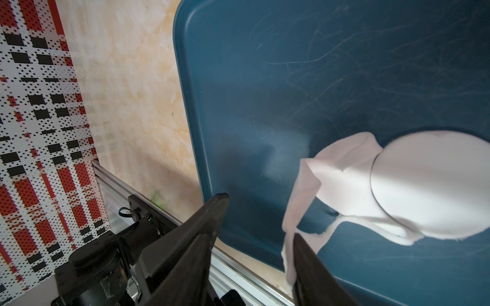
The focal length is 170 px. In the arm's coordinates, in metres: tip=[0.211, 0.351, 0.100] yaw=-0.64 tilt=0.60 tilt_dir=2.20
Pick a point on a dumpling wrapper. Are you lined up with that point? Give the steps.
Dumpling wrapper: at (429, 183)
Going straight down, the gripper lands at: (296, 184)
Error right in the image ≈ 0.084 m
Error up in the image ≈ 0.026 m
Image right, in the arm's axes = (cos(yaw), sin(yaw)) = (cos(-0.64), sin(-0.64)) = (0.802, -0.597)
Image up, in the arm's axes = (-sin(yaw), cos(yaw)) = (0.597, 0.802)
Move = error right × image right + error up × image up = 0.084 × (0.802, -0.597) + 0.026 × (0.597, 0.802) = (0.083, -0.029) m
Goal = tip + move = (0.211, 0.351) + (0.083, -0.029) = (0.294, 0.322) m
Length of the move = √(0.083² + (-0.029)²) = 0.088 m
Lined up (within 0.02 m)? 0.088 ≥ 0.02, so no
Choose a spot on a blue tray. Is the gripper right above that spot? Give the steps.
Blue tray: at (292, 79)
Going straight down, the gripper lands at: (296, 184)
Error right in the image ≈ -0.009 m
Error up in the image ≈ 0.086 m
Image right, in the arm's axes = (cos(yaw), sin(yaw)) = (cos(-0.64), sin(-0.64)) = (0.802, -0.597)
Image up, in the arm's axes = (-sin(yaw), cos(yaw)) = (0.597, 0.802)
Move = error right × image right + error up × image up = -0.009 × (0.802, -0.597) + 0.086 × (0.597, 0.802) = (0.044, 0.074) m
Goal = tip + move = (0.211, 0.351) + (0.044, 0.074) = (0.255, 0.425) m
Length of the move = √(0.044² + 0.074²) = 0.086 m
Lined up (within 0.02 m)? 0.086 ≥ 0.02, so no
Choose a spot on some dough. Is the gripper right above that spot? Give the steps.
Dough: at (342, 156)
Going straight down, the gripper lands at: (296, 184)
Error right in the image ≈ 0.034 m
Error up in the image ≈ 0.034 m
Image right, in the arm's axes = (cos(yaw), sin(yaw)) = (cos(-0.64), sin(-0.64)) = (0.802, -0.597)
Image up, in the arm's axes = (-sin(yaw), cos(yaw)) = (0.597, 0.802)
Move = error right × image right + error up × image up = 0.034 × (0.802, -0.597) + 0.034 × (0.597, 0.802) = (0.048, 0.007) m
Goal = tip + move = (0.211, 0.351) + (0.048, 0.007) = (0.259, 0.358) m
Length of the move = √(0.048² + 0.007²) = 0.049 m
Lined up (within 0.02 m)? 0.049 ≥ 0.02, so no
